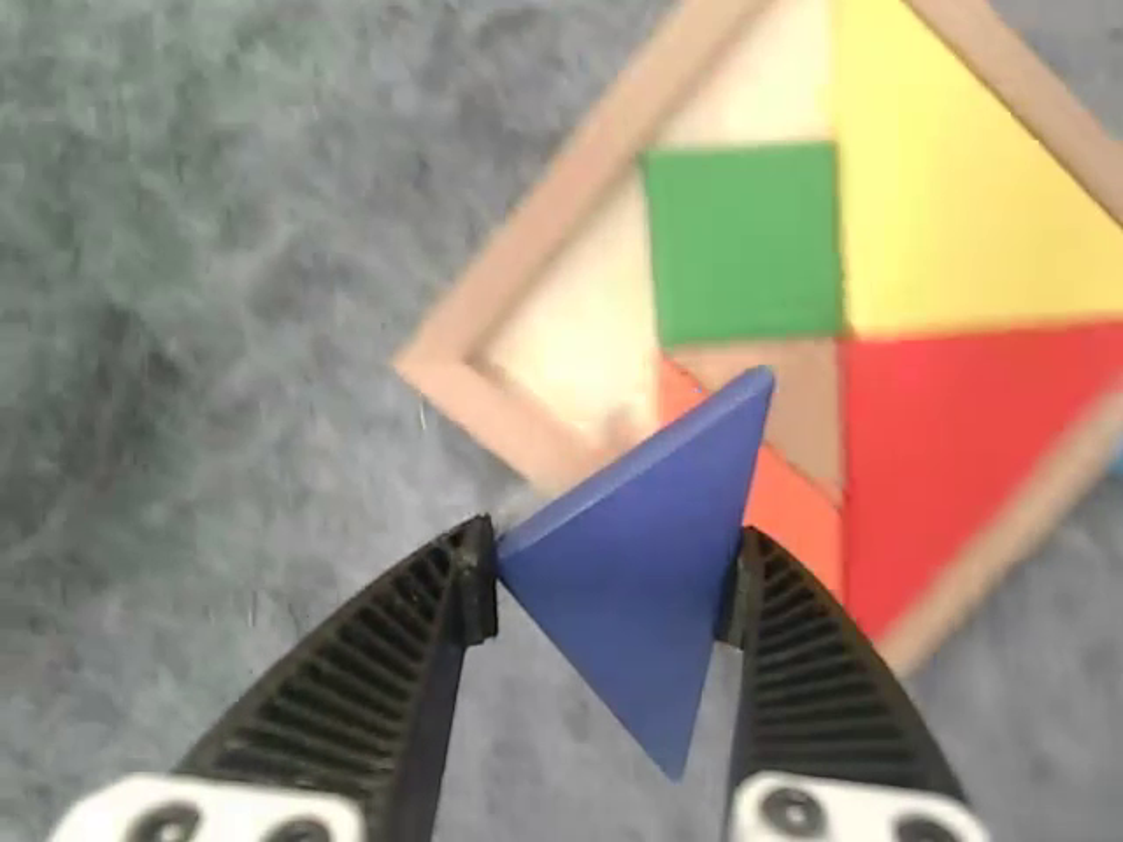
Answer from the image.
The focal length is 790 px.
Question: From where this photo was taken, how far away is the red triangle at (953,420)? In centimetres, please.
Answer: approximately 16.4 cm

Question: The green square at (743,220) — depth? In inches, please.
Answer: approximately 6.3 in

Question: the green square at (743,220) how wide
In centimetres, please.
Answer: approximately 3.7 cm

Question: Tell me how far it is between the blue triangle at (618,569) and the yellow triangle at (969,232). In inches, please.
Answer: approximately 4.0 in

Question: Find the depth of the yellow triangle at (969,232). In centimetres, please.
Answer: approximately 16.0 cm

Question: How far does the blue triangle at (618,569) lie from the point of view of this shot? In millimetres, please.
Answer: approximately 123 mm

